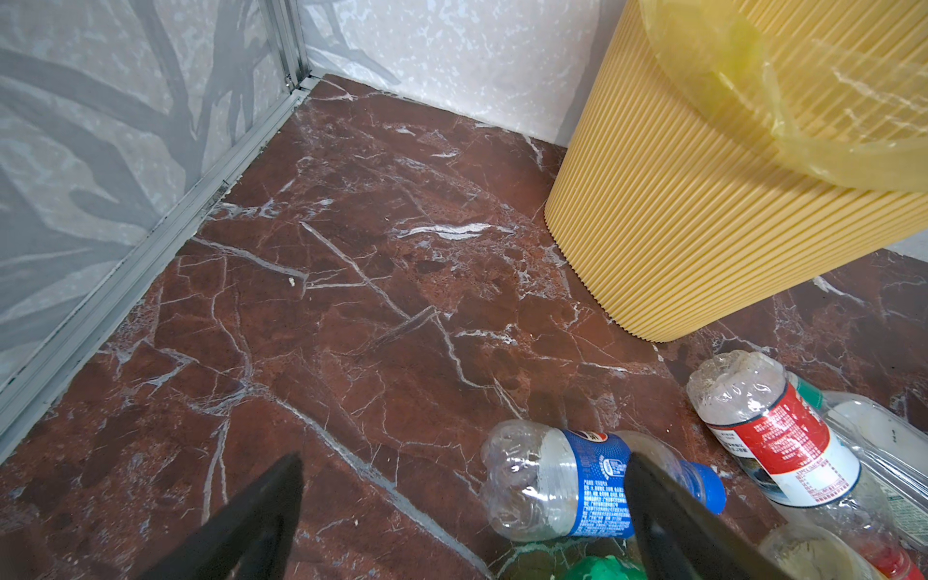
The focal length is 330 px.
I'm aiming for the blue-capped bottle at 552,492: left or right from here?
Right, judging by the image.
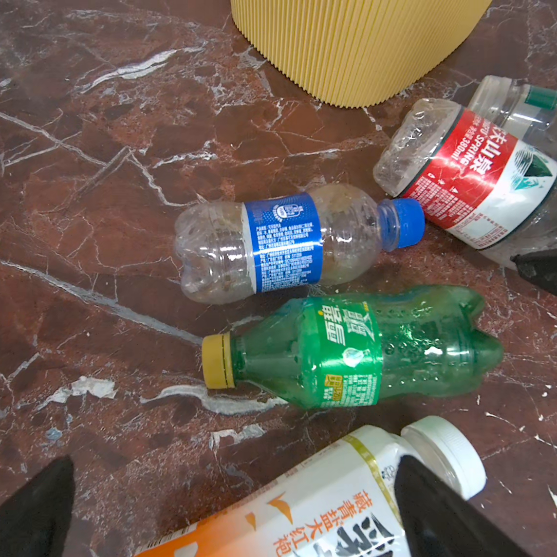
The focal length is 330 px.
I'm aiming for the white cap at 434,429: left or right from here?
Right, judging by the image.
